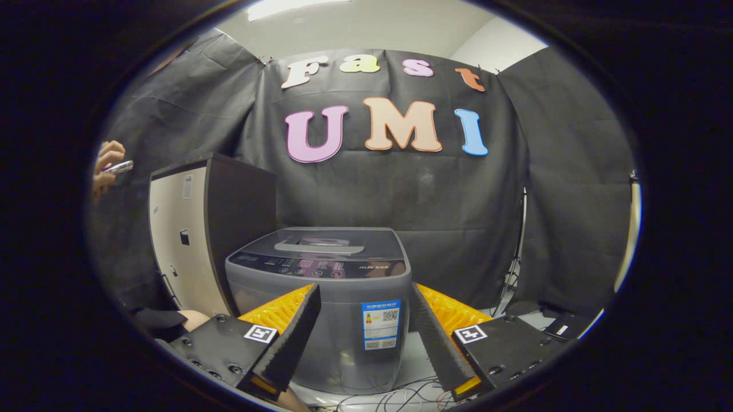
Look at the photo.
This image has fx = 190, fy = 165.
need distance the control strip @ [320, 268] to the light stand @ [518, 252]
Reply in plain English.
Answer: It's about 1.133 metres.
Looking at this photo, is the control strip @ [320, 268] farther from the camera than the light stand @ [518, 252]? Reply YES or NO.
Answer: NO
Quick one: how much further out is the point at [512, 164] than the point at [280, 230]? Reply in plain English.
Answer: I'd say 0.228 metres.
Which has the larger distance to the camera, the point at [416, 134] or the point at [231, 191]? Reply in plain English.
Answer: The point at [416, 134], I'd say.
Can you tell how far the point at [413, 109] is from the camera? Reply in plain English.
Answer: That's 0.709 metres.
